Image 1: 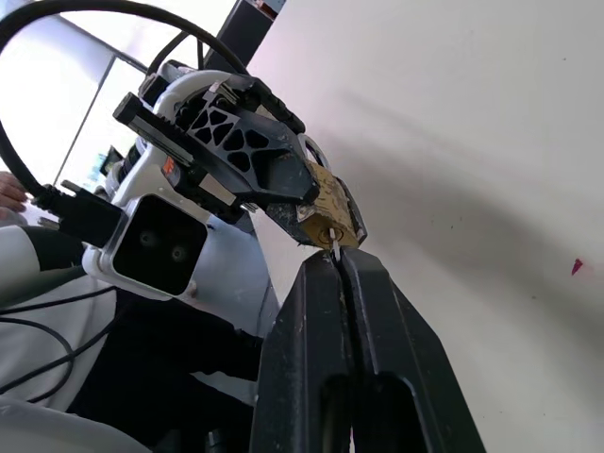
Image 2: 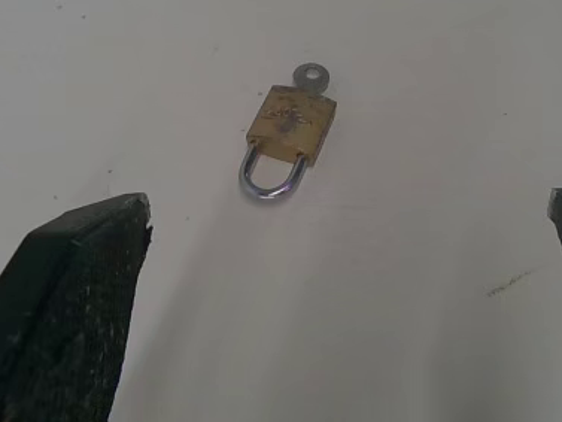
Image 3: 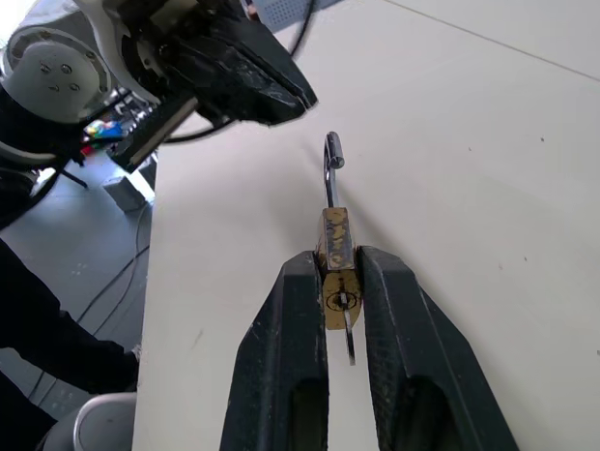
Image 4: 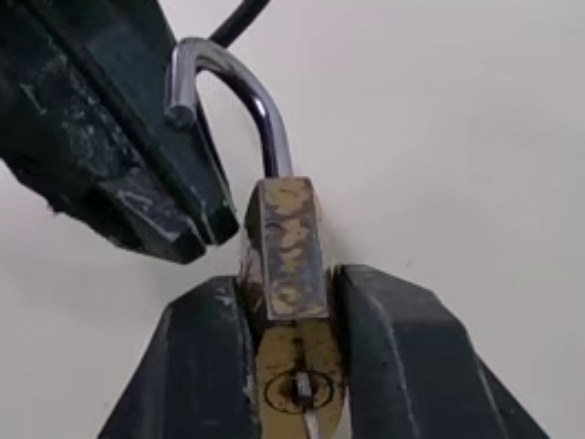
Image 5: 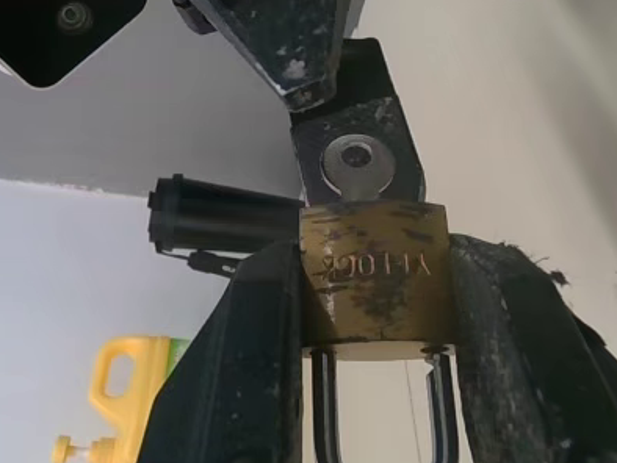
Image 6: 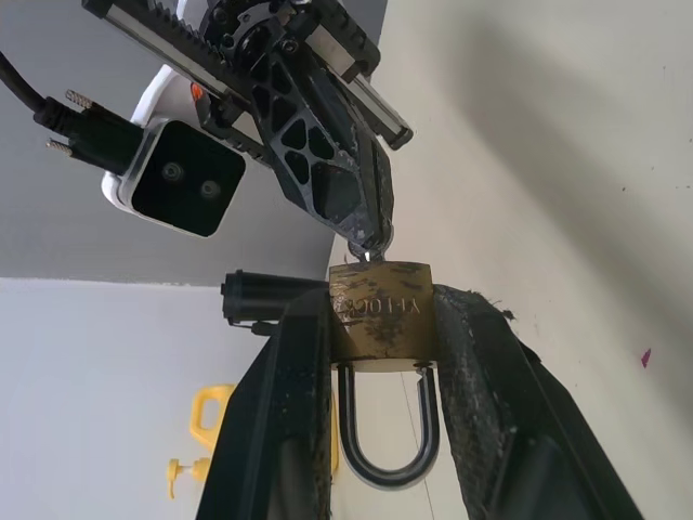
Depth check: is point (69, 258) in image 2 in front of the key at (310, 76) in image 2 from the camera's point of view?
yes

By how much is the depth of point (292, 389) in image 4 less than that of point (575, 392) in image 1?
4.2 cm

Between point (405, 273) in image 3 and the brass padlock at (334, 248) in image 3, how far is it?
2.2 cm

